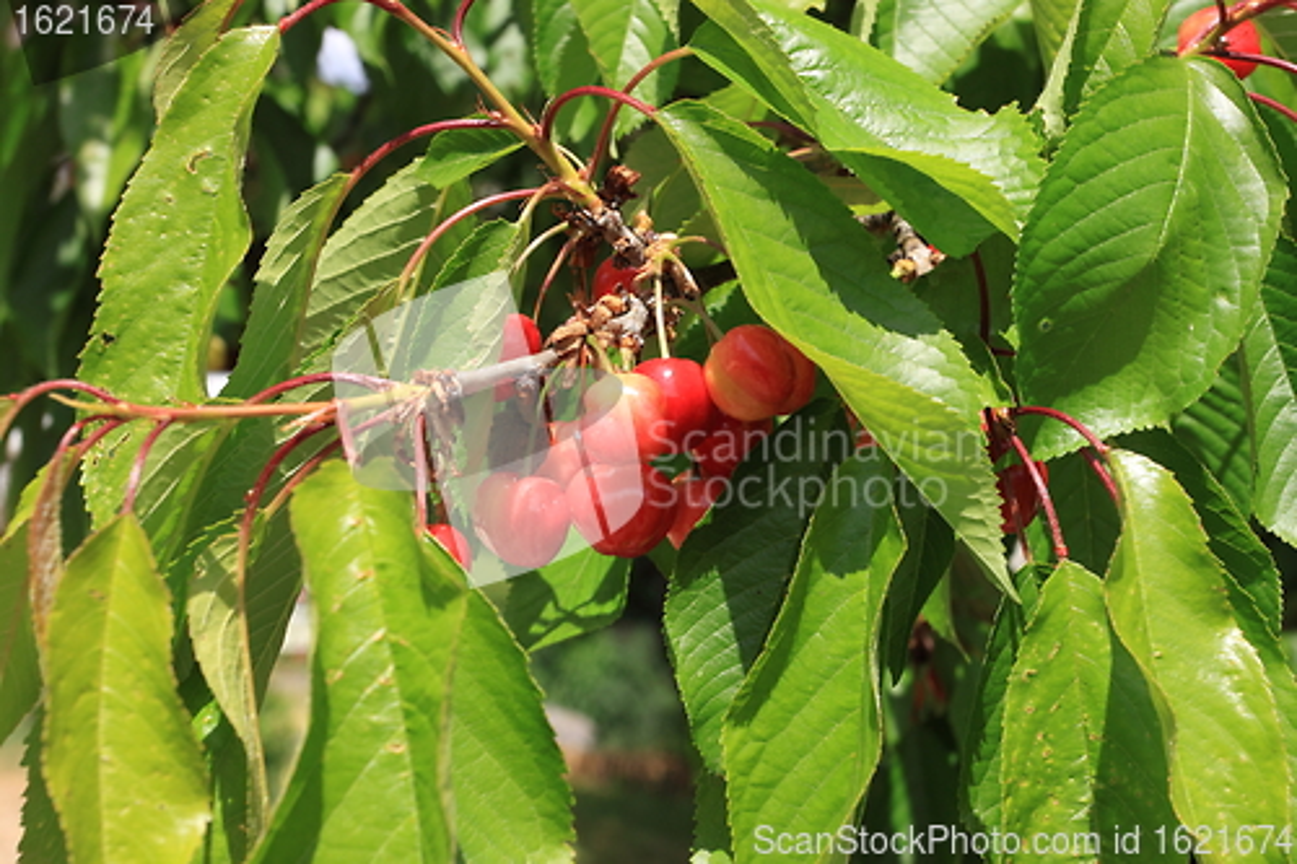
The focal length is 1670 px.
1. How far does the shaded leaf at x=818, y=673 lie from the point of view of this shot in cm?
31.2 centimeters
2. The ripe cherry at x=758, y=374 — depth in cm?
34.2 centimeters
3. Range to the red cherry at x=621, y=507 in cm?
34.1 centimeters
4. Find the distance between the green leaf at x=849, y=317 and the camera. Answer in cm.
32.3 centimeters
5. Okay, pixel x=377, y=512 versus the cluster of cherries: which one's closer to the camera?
Pixel x=377, y=512
